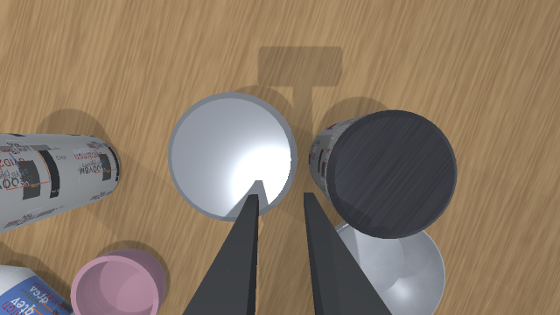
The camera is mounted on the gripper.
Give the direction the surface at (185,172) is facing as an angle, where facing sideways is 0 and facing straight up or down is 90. 90°
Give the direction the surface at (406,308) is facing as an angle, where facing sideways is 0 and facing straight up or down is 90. 27°
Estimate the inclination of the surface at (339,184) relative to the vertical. 89°
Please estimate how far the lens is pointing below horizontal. 86°
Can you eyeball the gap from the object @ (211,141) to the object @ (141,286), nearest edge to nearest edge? 106 mm
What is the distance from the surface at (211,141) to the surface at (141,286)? 210 mm
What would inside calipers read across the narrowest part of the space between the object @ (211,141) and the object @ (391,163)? 17 mm
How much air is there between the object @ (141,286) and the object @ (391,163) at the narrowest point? 171 mm
